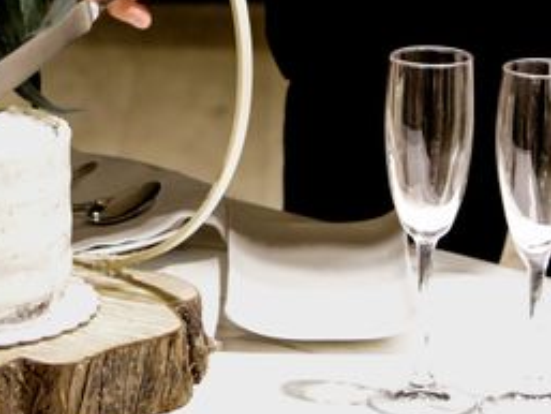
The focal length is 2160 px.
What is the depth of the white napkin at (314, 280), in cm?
174.4
